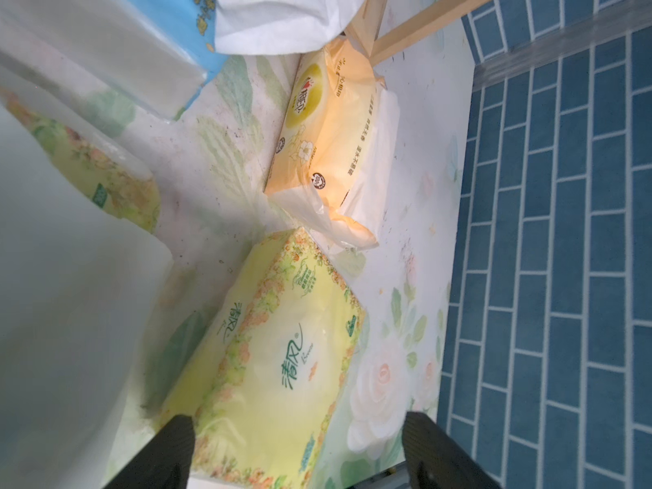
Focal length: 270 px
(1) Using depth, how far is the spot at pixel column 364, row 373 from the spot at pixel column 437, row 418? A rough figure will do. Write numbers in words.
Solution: three hundred twenty-two millimetres
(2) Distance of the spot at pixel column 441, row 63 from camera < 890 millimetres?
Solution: yes
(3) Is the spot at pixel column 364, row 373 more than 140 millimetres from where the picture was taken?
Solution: yes
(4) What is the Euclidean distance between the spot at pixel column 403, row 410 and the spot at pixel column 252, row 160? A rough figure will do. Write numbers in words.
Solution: three hundred sixty-two millimetres
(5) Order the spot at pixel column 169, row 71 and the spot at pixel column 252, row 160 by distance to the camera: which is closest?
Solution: the spot at pixel column 169, row 71
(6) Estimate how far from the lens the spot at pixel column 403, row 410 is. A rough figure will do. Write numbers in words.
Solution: three hundred seventy-six millimetres
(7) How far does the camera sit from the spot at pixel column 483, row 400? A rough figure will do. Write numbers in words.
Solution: four hundred ninety millimetres
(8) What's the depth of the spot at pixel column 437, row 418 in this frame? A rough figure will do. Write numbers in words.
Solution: five hundred nineteen millimetres
